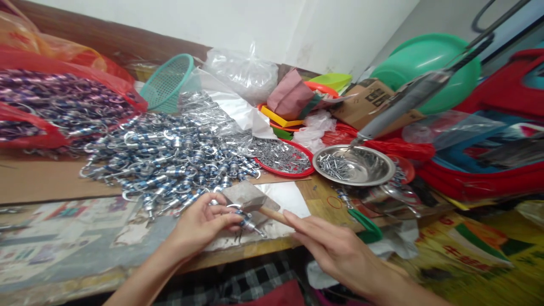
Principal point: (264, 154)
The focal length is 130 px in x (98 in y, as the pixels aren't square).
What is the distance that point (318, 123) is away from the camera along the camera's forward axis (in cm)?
46.8

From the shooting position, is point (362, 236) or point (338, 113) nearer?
point (362, 236)

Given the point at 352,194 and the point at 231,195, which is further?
the point at 352,194

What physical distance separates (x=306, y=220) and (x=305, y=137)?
40.3 cm

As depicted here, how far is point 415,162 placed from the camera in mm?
507

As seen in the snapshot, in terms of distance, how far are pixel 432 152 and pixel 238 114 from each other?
652mm

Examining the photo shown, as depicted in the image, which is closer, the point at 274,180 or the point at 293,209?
the point at 293,209

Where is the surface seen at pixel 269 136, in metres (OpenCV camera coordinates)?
(0.017, -0.089, 0.492)

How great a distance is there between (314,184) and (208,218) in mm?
313

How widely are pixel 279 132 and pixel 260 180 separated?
12.43 inches

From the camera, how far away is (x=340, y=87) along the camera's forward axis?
59.2cm

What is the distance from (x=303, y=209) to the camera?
1.078ft

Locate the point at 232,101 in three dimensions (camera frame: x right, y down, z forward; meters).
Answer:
(-0.109, -0.236, 0.449)

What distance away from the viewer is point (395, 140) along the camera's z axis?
1.736 ft

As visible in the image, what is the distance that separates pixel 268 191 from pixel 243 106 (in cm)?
37.4

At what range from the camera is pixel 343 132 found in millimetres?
538

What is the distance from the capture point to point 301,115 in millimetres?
487

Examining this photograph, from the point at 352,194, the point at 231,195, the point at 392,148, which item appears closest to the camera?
the point at 231,195

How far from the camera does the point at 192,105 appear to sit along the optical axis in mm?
398

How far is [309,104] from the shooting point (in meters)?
0.424

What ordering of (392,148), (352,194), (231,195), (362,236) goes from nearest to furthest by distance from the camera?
(231,195), (362,236), (352,194), (392,148)

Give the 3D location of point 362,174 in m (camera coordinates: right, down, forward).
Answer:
(0.322, 0.087, 0.442)

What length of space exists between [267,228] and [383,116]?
0.373 metres
